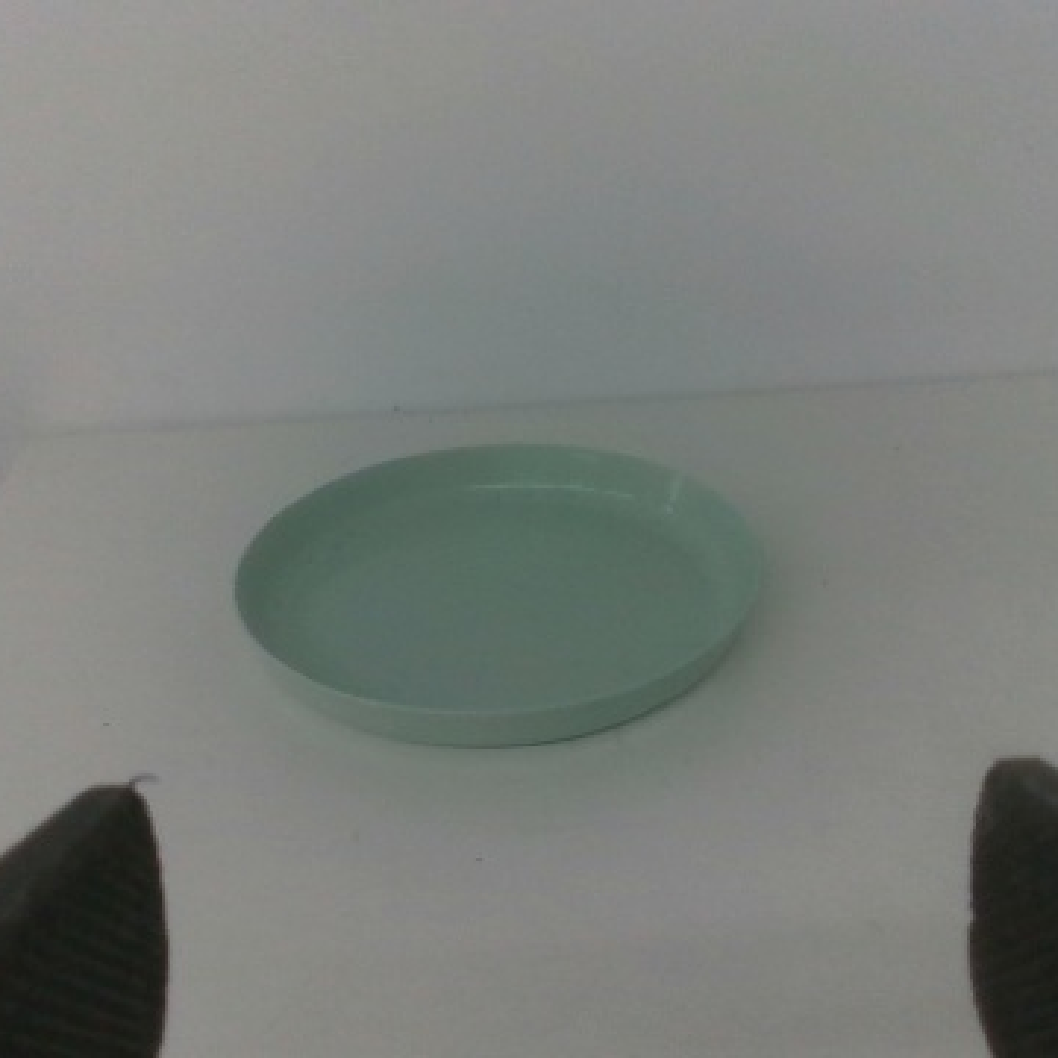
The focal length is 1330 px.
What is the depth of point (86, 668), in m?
0.46
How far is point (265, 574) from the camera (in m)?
0.48
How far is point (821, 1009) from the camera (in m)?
0.32
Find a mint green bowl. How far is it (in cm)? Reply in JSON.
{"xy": [501, 592], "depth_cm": 48.2}
